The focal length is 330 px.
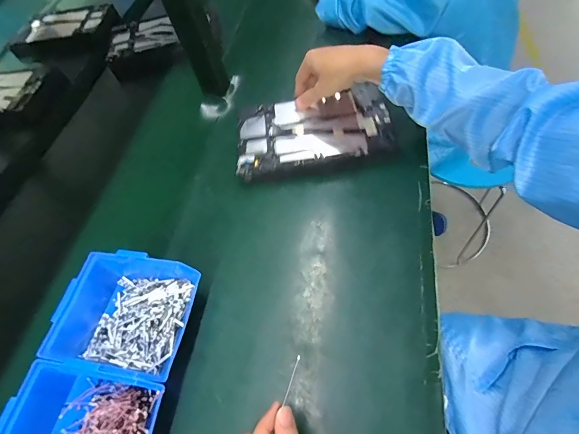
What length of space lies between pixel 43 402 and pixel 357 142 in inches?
19.37

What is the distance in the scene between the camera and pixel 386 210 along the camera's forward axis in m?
0.444

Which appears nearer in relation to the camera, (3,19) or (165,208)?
(165,208)

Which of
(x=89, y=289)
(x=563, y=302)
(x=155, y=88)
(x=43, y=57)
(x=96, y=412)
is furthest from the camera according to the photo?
(x=563, y=302)

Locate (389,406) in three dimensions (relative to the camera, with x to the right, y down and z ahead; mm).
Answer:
(100, 189, 325)

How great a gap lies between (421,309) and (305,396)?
6.37 inches

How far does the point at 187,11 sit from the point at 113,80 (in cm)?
35.8

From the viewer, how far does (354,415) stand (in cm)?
32.9

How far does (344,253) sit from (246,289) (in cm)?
13.5

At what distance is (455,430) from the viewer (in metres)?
0.397

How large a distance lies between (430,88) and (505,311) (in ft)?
3.252

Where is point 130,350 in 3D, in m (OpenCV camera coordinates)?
(-0.184, 0.155, 0.376)

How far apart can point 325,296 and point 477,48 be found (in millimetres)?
601

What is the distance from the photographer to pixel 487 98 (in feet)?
1.240

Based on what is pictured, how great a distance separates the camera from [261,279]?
16.54 inches

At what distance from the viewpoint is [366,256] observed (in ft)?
1.374

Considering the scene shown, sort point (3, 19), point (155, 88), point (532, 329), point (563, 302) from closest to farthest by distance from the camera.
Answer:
point (532, 329) → point (155, 88) → point (563, 302) → point (3, 19)

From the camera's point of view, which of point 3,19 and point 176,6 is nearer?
point 176,6

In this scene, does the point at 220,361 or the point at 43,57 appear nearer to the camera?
the point at 220,361

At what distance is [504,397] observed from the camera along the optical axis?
1.330 feet

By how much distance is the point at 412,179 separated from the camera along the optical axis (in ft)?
1.534

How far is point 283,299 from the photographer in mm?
405

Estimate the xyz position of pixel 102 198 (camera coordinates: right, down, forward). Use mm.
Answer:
(-305, -30, 531)
